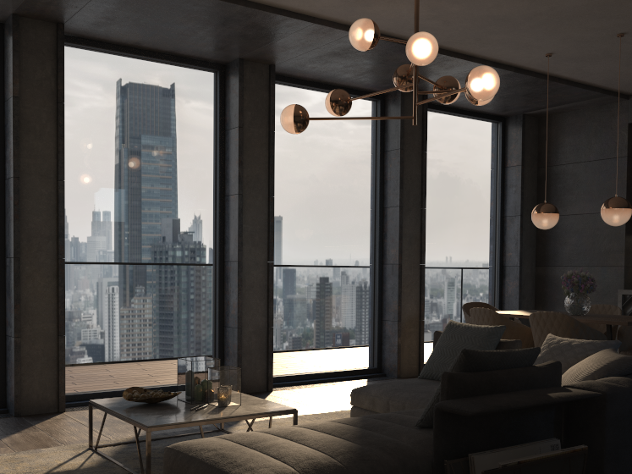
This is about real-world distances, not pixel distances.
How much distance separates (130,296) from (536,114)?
534cm

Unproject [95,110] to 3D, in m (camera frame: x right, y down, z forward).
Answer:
(-1.83, -1.04, 6.33)

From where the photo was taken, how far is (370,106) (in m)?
8.03

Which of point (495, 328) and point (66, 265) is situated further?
point (66, 265)

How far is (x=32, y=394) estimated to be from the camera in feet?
18.6

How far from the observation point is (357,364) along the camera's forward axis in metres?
7.83

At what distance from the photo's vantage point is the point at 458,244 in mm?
8734

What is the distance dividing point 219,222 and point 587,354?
364cm

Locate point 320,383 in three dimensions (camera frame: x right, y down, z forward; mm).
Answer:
(42, 1465, 7407)

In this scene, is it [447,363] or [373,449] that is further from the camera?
[447,363]

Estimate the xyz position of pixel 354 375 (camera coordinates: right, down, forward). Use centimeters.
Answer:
(40, 145, 775)

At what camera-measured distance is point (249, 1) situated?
5515mm

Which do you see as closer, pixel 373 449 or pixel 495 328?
pixel 373 449

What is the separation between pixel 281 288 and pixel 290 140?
1.45 metres

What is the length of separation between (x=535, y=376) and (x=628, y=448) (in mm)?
584

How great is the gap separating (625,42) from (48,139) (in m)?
4.76

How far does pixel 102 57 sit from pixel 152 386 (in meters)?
2.83

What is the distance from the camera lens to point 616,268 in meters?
8.22

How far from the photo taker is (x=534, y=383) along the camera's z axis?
3.48 metres

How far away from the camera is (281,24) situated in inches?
231

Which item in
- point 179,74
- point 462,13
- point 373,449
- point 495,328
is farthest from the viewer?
point 179,74

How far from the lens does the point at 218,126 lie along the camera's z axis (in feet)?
22.8

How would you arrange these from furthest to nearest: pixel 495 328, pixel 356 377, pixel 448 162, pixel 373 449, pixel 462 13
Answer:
pixel 448 162 > pixel 356 377 > pixel 462 13 > pixel 495 328 > pixel 373 449
